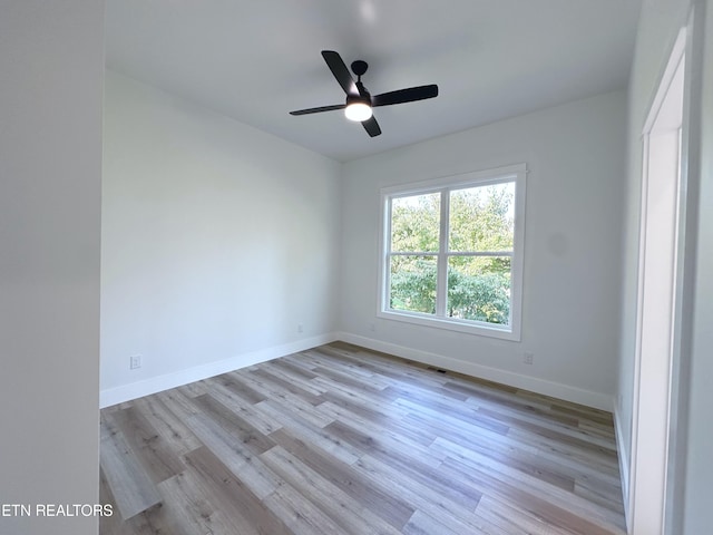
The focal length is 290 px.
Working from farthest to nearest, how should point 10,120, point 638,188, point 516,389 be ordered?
point 516,389 → point 638,188 → point 10,120

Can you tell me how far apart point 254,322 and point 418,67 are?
123 inches

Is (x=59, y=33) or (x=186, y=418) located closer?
(x=59, y=33)

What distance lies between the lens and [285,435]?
2162 millimetres

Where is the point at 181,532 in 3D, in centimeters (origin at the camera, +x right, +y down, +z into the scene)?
(-83, 125, 139)

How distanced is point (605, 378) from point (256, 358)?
357cm

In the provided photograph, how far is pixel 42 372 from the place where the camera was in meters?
0.81

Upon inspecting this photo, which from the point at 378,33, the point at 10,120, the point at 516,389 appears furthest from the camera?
the point at 516,389

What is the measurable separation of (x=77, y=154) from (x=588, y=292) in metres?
3.52

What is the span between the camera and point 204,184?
3.09 metres

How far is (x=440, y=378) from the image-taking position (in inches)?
128

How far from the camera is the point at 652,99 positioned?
4.17 feet

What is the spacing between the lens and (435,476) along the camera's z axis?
179 centimetres

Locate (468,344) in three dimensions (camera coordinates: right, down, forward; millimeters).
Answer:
(1288, 891, 3383)

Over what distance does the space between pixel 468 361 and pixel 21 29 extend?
3787mm

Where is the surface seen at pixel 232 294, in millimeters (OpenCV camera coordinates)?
(-1423, 313, 3369)

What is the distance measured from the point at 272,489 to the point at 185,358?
1.89 m

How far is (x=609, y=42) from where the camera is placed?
202 centimetres

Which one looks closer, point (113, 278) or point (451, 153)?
point (113, 278)

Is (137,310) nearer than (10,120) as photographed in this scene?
No

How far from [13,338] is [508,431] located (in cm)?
278

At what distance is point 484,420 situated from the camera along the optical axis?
2.42 meters

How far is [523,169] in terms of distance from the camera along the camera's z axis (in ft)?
9.93
